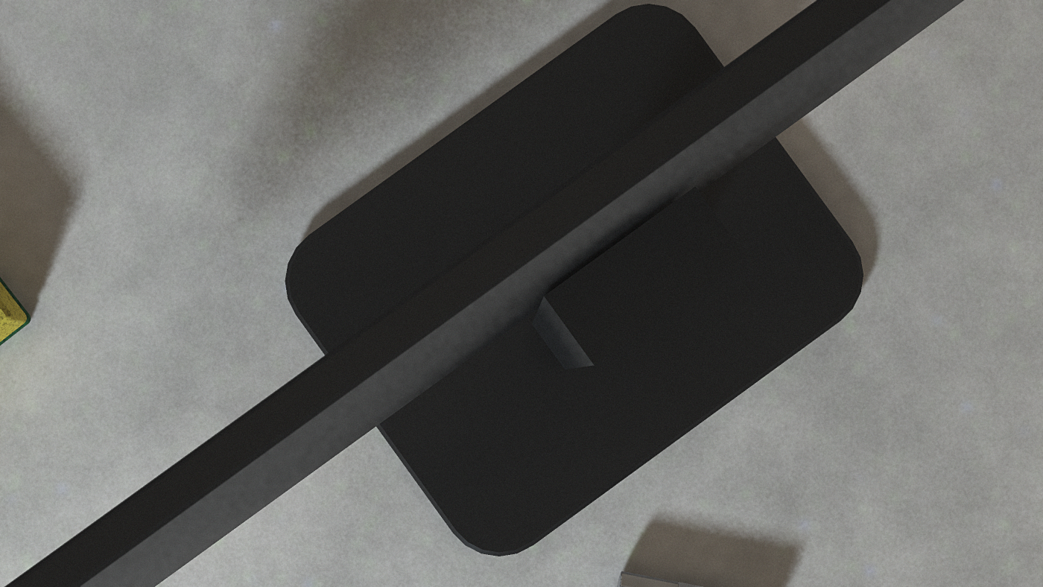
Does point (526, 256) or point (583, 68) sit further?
point (583, 68)

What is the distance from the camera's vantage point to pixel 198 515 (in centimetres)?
37.5

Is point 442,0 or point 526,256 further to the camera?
point 442,0

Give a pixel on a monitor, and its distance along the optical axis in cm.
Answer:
[518,393], 79.3 cm

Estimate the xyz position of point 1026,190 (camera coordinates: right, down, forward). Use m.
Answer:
(0.228, -0.047, 0.809)

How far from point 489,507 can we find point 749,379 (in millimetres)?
128

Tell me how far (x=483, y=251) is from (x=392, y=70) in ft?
1.627

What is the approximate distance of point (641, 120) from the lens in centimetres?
79.9

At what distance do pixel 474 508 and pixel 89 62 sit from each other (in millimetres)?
265

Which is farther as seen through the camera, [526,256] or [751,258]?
[751,258]

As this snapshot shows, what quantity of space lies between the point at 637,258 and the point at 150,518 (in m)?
0.232

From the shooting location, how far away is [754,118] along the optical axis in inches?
16.05

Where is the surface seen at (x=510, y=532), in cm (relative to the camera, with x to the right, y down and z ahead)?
(-0.5, 10.5, 79.0)

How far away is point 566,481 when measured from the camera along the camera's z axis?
0.791 m

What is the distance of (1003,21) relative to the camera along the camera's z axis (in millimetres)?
813

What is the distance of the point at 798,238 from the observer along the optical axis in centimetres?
79.7

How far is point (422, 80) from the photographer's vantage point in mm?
810

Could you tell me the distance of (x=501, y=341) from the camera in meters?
0.794
